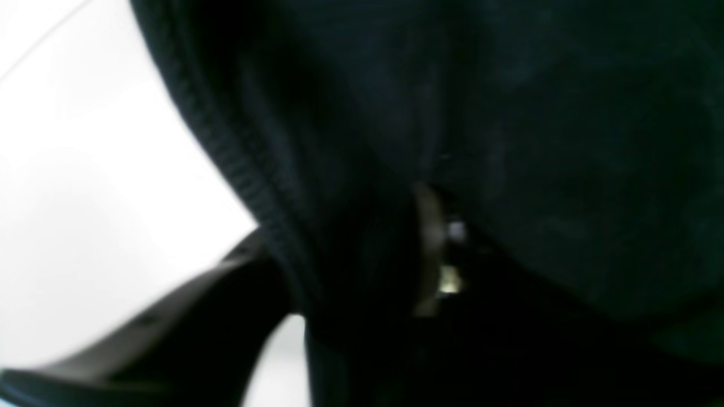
how far away is point (189, 220) from point (137, 217)
(Unit: cm)
=> 3.6
At what distance from the camera does point (189, 220) appear, in cm?
=> 18.7
How long would a straight line from point (113, 237) to point (166, 262) be, in cm?
=> 4.1
Has point (113, 237) got more than 50 cm of space between it and the camera? Answer yes or no.
=> no
Estimate the distance from the camera to point (211, 226). (Unit: cm)
=> 18.6
Camera distance of point (166, 262), in cm?
=> 19.7
What distance is point (137, 217) from the camera at, in cm?
=> 19.2
Along the viewing direction, how far away is point (139, 221), in cm?
=> 19.2
